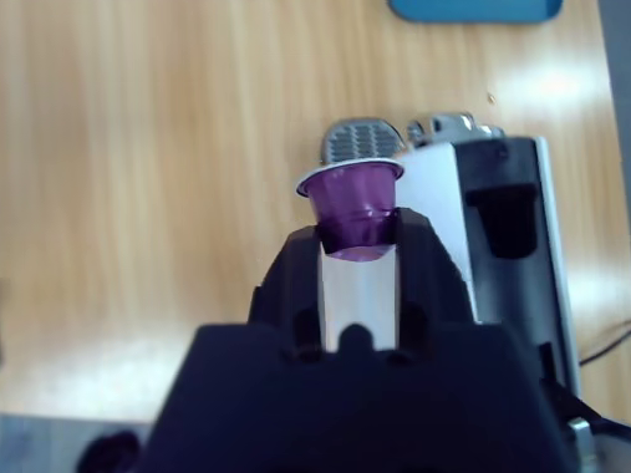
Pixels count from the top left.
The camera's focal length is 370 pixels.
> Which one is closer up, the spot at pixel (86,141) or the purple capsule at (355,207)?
the purple capsule at (355,207)
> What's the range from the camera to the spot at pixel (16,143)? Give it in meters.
0.327 meters
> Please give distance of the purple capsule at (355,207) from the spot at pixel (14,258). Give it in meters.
0.333 meters
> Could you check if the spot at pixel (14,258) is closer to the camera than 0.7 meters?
yes
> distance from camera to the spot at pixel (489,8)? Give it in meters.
0.417 meters
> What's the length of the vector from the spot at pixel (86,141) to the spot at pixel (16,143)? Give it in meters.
0.052 meters
